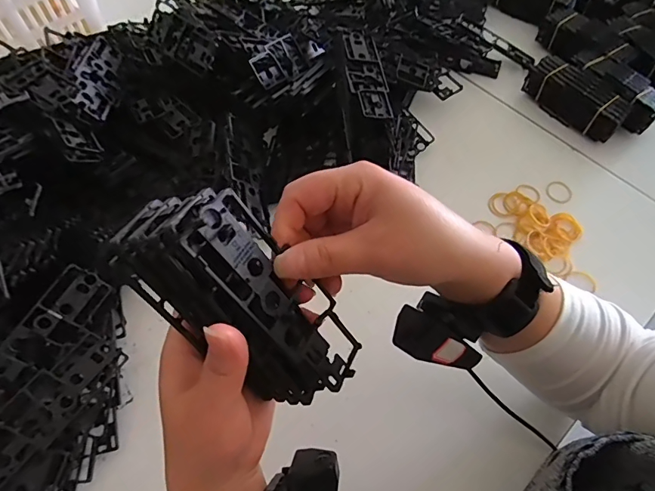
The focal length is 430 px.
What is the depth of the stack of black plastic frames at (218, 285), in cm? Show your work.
Opposite edges: (147, 203), (336, 392)
Actual size ≈ 13.5 cm
Apparent size = √((336 − 147)² + (392 − 203)²) = 267 px
Depth = focal length × actual size / apparent size = 430 × 13.5 / 267 = 21.7 cm
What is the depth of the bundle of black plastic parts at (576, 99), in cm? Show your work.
Opposite edges: (531, 68), (619, 125)
Actual size ≈ 13.3 cm
Apparent size = √((619 − 531)² + (125 − 68)²) = 105 px
Depth = focal length × actual size / apparent size = 430 × 13.3 / 105 = 54.5 cm
